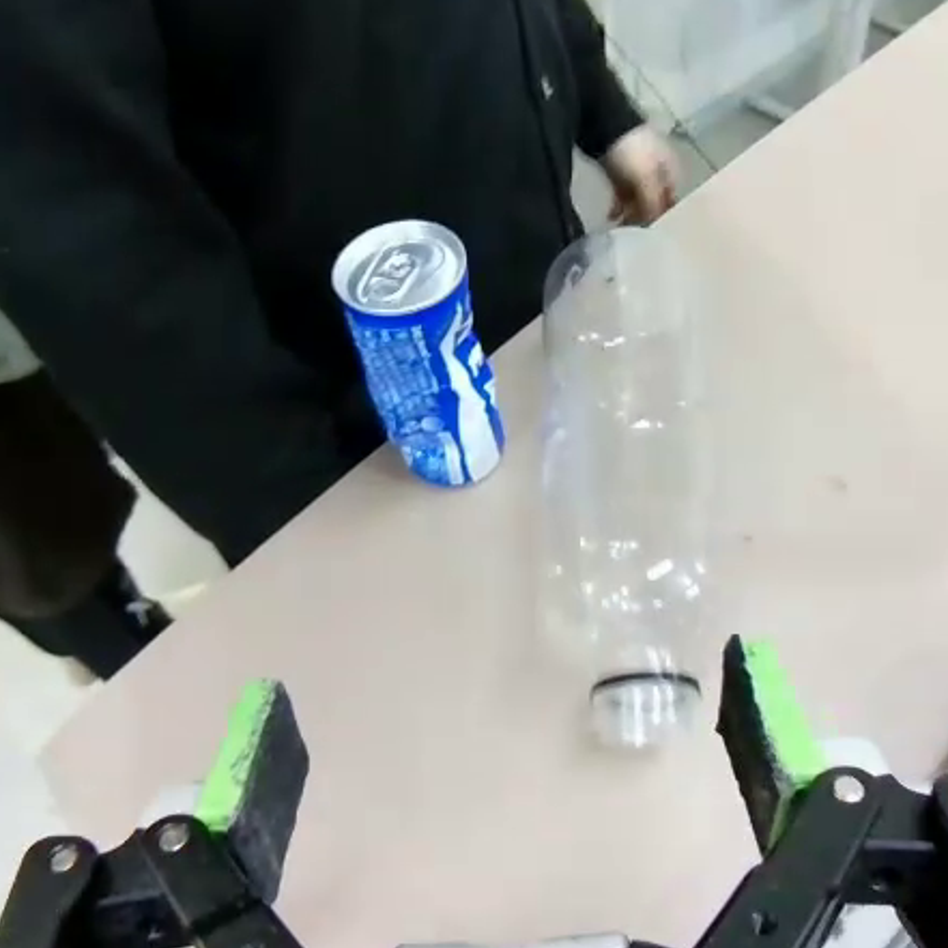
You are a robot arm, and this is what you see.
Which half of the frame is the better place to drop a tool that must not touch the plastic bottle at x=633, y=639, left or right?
Left.

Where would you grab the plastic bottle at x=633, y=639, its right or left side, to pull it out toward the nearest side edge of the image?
Right.

